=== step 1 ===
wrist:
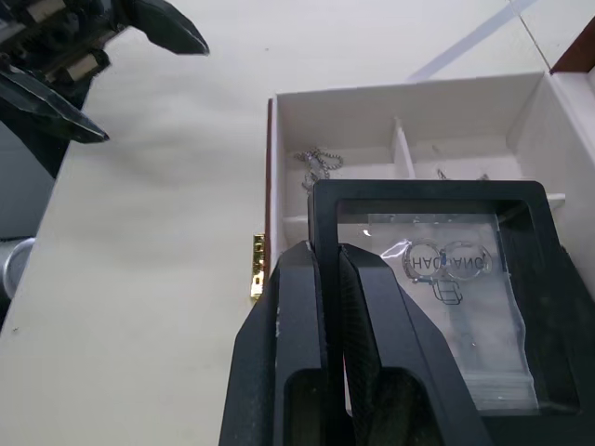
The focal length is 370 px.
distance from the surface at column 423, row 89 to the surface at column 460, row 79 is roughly 2.1 centimeters
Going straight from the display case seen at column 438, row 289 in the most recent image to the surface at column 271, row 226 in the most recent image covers 8.8 centimeters.
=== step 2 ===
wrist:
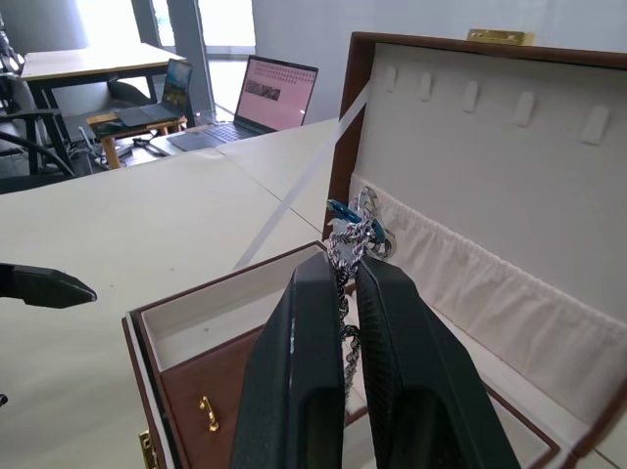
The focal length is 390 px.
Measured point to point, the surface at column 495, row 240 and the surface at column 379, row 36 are 15.8 centimeters apart.
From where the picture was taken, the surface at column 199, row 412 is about 19.8 centimeters away.
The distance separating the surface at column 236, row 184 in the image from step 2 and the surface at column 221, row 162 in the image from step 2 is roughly 9.8 centimeters.
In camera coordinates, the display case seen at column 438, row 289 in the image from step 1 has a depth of 10.9 centimeters.
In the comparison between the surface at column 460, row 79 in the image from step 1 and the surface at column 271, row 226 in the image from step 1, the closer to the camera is the surface at column 271, row 226 in the image from step 1.
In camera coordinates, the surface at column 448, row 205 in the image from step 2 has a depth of 24.5 centimeters.
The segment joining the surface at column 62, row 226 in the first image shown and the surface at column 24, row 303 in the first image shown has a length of 5.6 centimeters.
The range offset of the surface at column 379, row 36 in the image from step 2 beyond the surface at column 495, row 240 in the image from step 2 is 4.4 centimeters.
